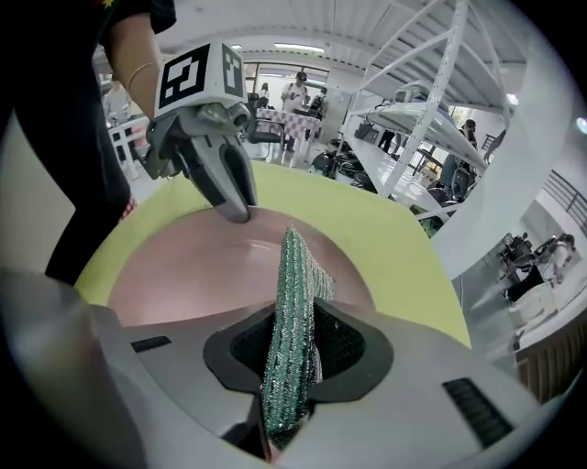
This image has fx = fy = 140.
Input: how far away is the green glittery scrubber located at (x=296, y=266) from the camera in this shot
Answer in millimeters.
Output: 102 millimeters
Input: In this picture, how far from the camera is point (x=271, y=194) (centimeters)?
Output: 26.9 centimeters
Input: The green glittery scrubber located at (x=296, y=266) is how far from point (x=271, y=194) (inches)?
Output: 8.0 inches
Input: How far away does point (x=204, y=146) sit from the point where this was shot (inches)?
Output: 4.1 inches
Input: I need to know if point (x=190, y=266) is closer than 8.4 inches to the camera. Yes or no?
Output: yes
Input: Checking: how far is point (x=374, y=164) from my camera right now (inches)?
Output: 35.7 inches
